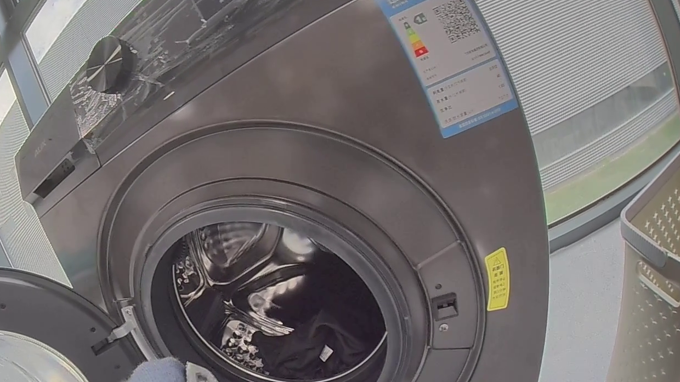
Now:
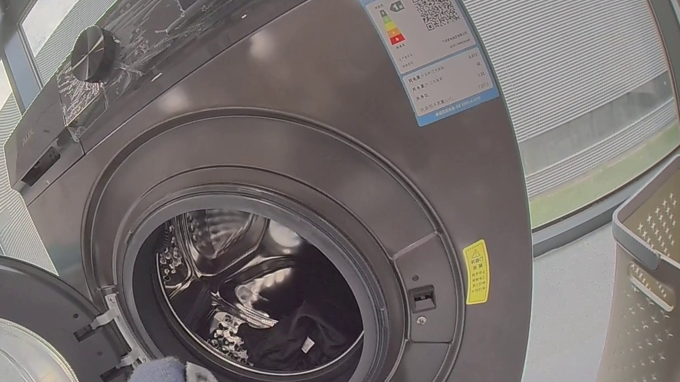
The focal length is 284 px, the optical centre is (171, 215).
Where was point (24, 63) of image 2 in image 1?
[29, 72]
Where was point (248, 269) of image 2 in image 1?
[261, 277]
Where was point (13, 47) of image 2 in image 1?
[18, 56]
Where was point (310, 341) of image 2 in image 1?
[328, 349]
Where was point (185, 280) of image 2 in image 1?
[198, 288]
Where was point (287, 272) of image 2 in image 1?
[300, 279]
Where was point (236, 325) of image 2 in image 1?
[249, 333]
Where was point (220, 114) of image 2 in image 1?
[243, 126]
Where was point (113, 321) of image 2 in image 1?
[130, 334]
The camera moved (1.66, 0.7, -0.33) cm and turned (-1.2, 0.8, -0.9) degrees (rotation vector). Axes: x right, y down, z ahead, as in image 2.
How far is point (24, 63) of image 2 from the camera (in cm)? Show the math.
Match in image 1: (29, 72)
Lens distortion: too large to triangulate
Estimated depth ≈ 142.5 cm
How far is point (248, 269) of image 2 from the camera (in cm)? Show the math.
Match in image 1: (261, 277)
Lens distortion: small
Corrected for the turn = (261, 277) rotated by (1.2, -0.8, 0.9) degrees = (255, 272)
Parallax in x = 255 - 248 = 7 px, too small to triangulate
Estimated depth ≈ 60.8 cm
